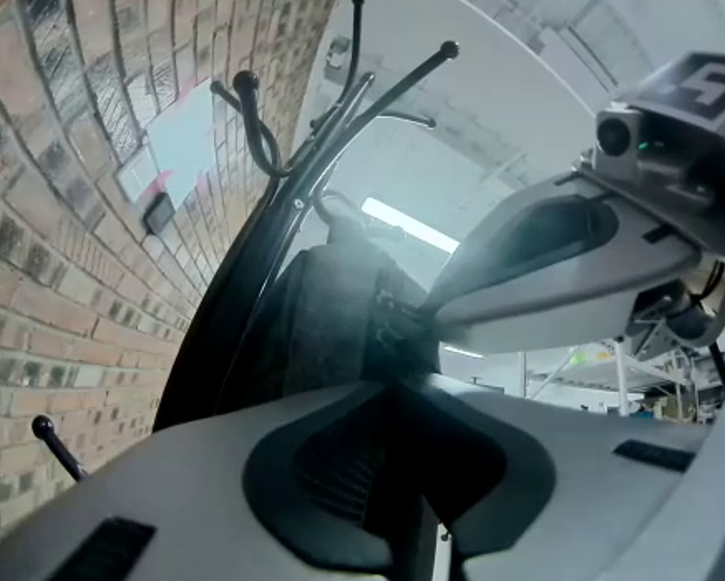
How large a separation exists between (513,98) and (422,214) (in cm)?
132.4

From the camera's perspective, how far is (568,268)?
0.069 metres

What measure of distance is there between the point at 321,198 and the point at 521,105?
1520 mm

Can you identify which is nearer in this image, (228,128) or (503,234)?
(503,234)

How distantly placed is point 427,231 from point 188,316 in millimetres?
1644

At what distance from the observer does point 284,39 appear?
0.558m

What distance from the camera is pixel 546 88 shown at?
853mm

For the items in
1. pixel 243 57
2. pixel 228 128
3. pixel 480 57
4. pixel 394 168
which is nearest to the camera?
pixel 243 57

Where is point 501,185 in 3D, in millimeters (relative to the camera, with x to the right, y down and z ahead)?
(1102, -819, 1688)

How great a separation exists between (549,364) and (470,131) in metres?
1.596

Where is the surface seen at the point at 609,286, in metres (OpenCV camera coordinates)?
(0.075, 0.001, 0.056)

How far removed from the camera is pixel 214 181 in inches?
28.41

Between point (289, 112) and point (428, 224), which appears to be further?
point (428, 224)

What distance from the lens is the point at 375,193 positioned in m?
2.146

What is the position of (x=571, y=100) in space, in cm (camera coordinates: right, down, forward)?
(112.0, -99.8, 84.2)

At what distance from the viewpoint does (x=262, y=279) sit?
0.733ft

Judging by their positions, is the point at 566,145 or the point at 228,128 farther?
the point at 566,145

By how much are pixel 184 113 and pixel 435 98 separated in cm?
144.9

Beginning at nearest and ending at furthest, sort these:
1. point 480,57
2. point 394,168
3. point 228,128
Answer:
point 228,128 < point 480,57 < point 394,168

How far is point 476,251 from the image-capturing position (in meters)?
0.101

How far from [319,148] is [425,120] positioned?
283mm

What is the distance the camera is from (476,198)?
6.189 ft

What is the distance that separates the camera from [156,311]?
69.6cm
